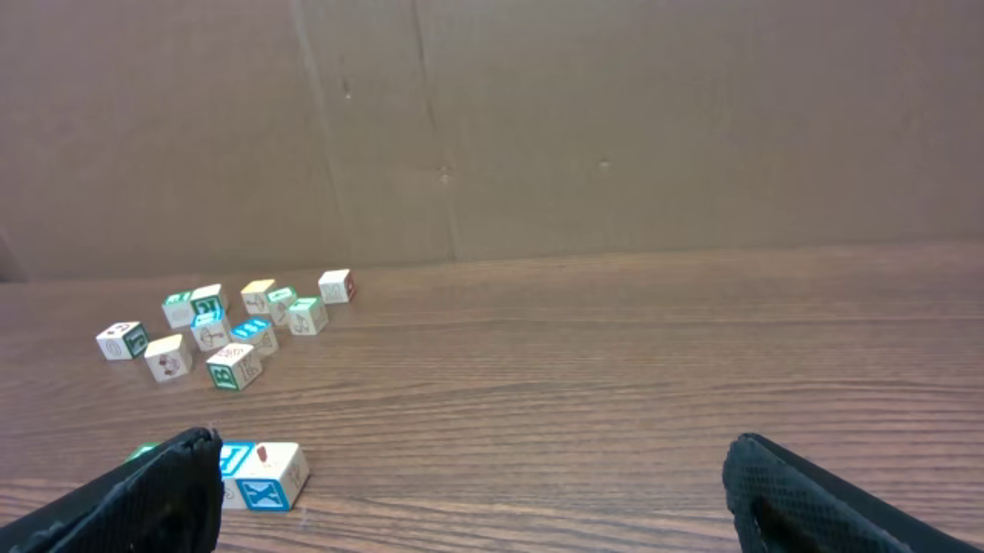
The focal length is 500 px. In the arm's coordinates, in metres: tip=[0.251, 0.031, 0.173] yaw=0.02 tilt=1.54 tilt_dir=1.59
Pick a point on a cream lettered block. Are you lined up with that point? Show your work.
Cream lettered block: at (271, 476)
Spot straight below the gripper: below the picture
Offset right in the picture ~ -0.156 m
Offset up in the picture ~ 0.152 m
Picture right, in the arm's axes = (cos(yaw), sin(yaw)) = (cos(0.02), sin(0.02)) = (1.000, 0.020)
Picture up, in the arm's axes = (-sin(yaw), cos(yaw)) = (-0.020, 1.000)
Move = offset right * picture right + offset up * picture up = -0.156 * (1.000, 0.020) + 0.152 * (-0.020, 1.000) = (-0.159, 0.149) m
Goal = tip + move = (0.251, 0.031) + (-0.159, 0.149) = (0.092, 0.180) m
Distance to move = sqrt((-0.159)**2 + 0.149**2) = 0.218 m
Lined up (within 0.02 m)? 0.218 >= 0.02, so no
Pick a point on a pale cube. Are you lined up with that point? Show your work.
Pale cube: at (234, 363)
Spot straight below the gripper: below the picture
Offset right in the picture ~ -0.247 m
Offset up in the picture ~ 0.290 m
Picture right, in the arm's axes = (cos(yaw), sin(yaw)) = (cos(0.02), sin(0.02)) = (1.000, 0.020)
Picture up, in the arm's axes = (-sin(yaw), cos(yaw)) = (-0.020, 1.000)
Move = offset right * picture right + offset up * picture up = -0.247 * (1.000, 0.020) + 0.290 * (-0.020, 1.000) = (-0.253, 0.285) m
Goal = tip + move = (0.251, 0.031) + (-0.253, 0.285) = (-0.002, 0.316) m
Distance to move = sqrt((-0.253)**2 + 0.285**2) = 0.381 m
Lined up (within 0.02 m)? 0.381 >= 0.02, so no
